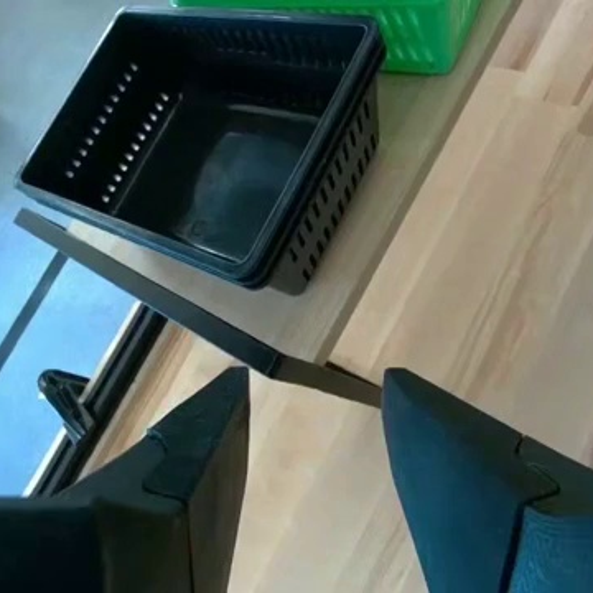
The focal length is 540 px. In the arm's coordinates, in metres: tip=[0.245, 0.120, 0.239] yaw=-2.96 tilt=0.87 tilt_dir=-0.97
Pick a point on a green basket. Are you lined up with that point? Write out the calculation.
Green basket: at (429, 33)
Going straight down, the gripper lands at: (480, 492)
Offset right in the picture: about 0.026 m, after correcting for the viewing angle (in raw pixels, the point is left of the landing spot)
Offset up in the picture: about 0.171 m
Picture right, in the arm's axes = (cos(yaw), sin(yaw)) = (cos(-2.96), sin(-2.96)) = (-0.984, -0.181)
Picture up, in the arm's axes = (-sin(yaw), cos(yaw)) = (0.181, -0.984)
Move = offset right * picture right + offset up * picture up = 0.026 * (-0.984, -0.181) + 0.171 * (0.181, -0.984) = (0.005, -0.173) m
Target = tip + move = (0.245, 0.120) + (0.005, -0.173) = (0.250, -0.053) m
Length of the move = sqrt(0.005^2 + (-0.173)^2) = 0.173 m
Lined up (within 0.02 m)? 0.173 >= 0.02, so no
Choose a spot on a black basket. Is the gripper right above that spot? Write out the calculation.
Black basket: at (205, 150)
Going straight down, the gripper lands at: (480, 492)
Offset right in the picture: about -0.101 m
Offset up in the picture: about 0.169 m
Picture right, in the arm's axes = (cos(yaw), sin(yaw)) = (cos(-2.96), sin(-2.96)) = (-0.984, -0.181)
Picture up, in the arm's axes = (-sin(yaw), cos(yaw)) = (0.181, -0.984)
Move = offset right * picture right + offset up * picture up = -0.101 * (-0.984, -0.181) + 0.169 * (0.181, -0.984) = (0.130, -0.148) m
Target = tip + move = (0.245, 0.120) + (0.130, -0.148) = (0.375, -0.028) m
Length of the move = sqrt(0.130^2 + (-0.148)^2) = 0.197 m
Lined up (within 0.02 m)? 0.197 >= 0.02, so no
